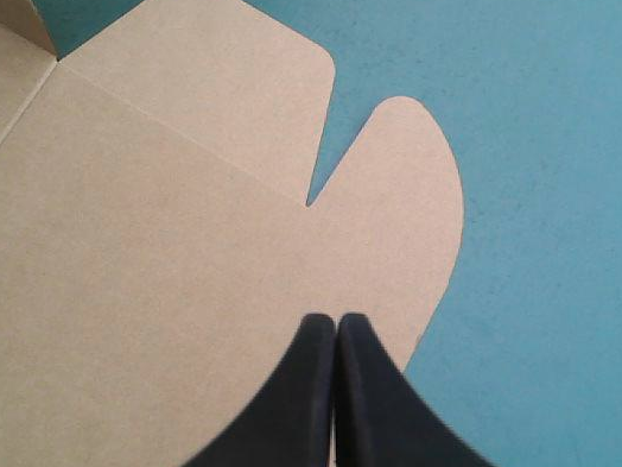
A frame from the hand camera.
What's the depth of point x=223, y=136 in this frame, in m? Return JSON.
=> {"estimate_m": 0.369}
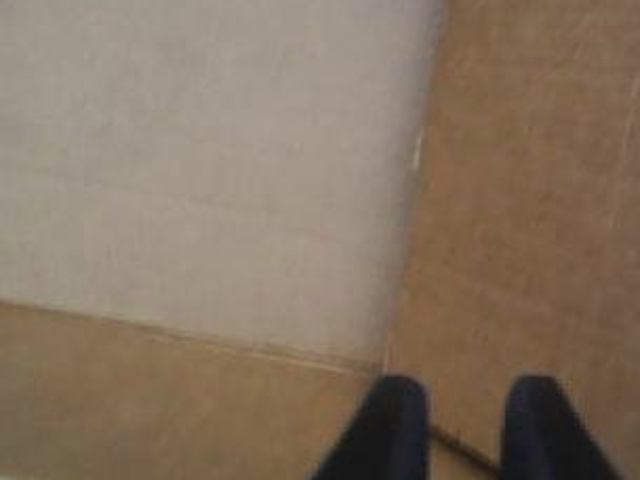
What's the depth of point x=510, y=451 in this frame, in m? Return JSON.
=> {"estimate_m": 0.102}
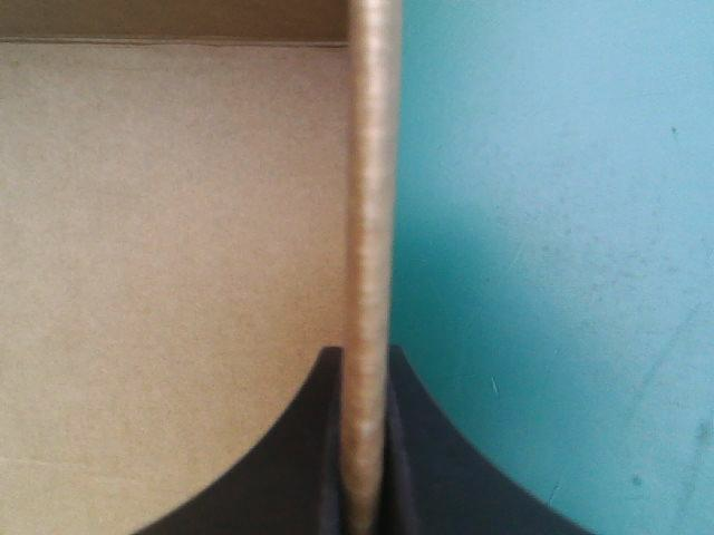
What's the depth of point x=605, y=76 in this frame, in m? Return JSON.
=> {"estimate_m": 0.286}
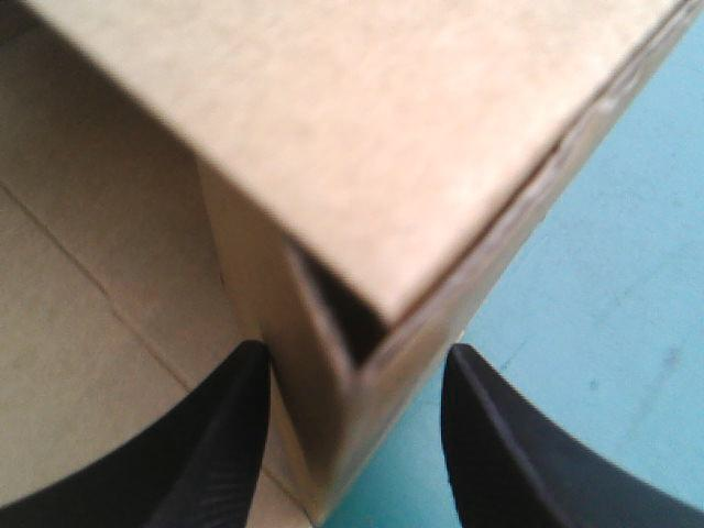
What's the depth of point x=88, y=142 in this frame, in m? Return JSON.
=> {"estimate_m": 0.267}
